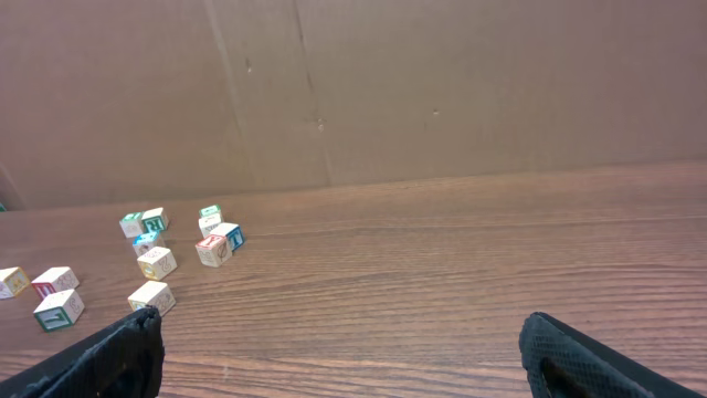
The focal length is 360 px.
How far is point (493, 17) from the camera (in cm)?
49.7
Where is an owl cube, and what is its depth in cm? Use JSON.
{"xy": [156, 261], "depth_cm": 45.4}
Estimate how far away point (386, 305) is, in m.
0.357
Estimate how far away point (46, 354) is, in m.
0.369
